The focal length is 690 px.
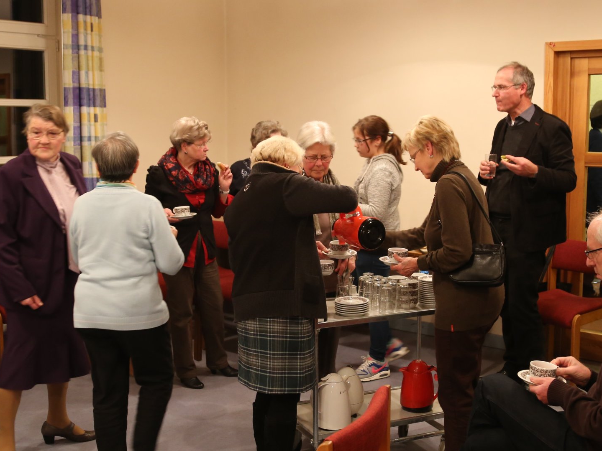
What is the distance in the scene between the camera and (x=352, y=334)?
5.24 m

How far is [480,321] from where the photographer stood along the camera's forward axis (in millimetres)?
2737

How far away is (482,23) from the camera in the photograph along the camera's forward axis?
4.71m

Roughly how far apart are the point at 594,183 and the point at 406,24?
179cm

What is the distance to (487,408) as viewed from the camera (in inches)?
92.3

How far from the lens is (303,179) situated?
2.48m

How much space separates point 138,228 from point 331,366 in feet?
4.57

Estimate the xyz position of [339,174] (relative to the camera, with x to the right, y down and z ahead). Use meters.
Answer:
(0.32, -0.43, 5.70)

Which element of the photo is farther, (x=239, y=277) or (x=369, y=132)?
(x=369, y=132)

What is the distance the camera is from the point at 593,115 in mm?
4442

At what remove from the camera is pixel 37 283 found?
2992 mm

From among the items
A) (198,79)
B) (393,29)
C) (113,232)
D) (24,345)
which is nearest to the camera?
(113,232)

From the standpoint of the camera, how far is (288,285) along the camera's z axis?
2.55 meters

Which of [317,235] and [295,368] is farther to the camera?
[317,235]

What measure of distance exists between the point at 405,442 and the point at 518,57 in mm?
2663

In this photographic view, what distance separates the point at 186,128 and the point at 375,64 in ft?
6.80

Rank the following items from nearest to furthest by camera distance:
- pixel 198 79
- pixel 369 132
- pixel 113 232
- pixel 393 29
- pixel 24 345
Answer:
pixel 113 232, pixel 24 345, pixel 369 132, pixel 393 29, pixel 198 79

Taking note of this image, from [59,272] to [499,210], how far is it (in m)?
2.35

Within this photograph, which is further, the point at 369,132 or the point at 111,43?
the point at 111,43

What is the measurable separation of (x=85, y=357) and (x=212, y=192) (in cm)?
130

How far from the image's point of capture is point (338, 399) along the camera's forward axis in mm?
2963

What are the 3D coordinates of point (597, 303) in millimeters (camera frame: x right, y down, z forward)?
(1747, 461, 4037)

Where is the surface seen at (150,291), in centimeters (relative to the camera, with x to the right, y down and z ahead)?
(-56, 25, 259)
